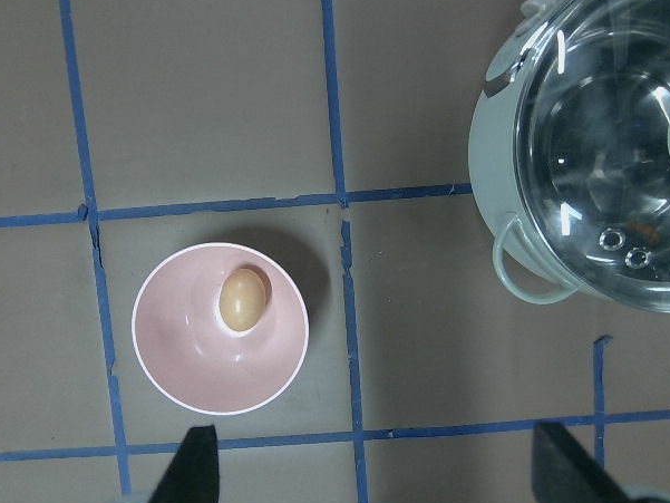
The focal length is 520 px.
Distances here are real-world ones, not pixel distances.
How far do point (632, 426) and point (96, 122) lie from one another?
1.955 ft

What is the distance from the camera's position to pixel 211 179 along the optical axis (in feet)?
1.59

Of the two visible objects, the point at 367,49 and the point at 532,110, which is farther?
the point at 367,49

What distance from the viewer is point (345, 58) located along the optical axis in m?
0.47

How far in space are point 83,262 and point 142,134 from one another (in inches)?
5.36

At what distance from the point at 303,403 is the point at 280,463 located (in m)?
0.07

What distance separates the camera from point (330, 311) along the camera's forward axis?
500 mm

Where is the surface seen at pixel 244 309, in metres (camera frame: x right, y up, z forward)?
(-0.080, -0.052, 0.459)

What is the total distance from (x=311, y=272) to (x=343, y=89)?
173mm

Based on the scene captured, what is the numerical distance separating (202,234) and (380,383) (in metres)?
0.23

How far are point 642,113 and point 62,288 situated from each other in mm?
547

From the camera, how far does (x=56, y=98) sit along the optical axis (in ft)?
1.56

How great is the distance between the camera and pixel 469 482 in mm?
520

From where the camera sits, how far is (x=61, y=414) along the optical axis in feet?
1.69

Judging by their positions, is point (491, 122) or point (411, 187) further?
point (411, 187)

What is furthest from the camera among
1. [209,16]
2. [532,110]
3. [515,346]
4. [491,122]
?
[515,346]

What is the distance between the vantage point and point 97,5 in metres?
0.46

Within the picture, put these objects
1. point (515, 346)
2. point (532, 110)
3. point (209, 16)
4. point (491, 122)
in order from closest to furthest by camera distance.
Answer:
point (532, 110), point (491, 122), point (209, 16), point (515, 346)

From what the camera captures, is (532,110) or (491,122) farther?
(491,122)

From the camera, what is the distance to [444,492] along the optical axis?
52.2 cm

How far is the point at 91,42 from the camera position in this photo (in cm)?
46.8

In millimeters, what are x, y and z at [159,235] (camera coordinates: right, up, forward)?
(-167, 15, 492)

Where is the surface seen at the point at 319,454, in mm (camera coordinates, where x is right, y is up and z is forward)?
(-16, -204, 518)
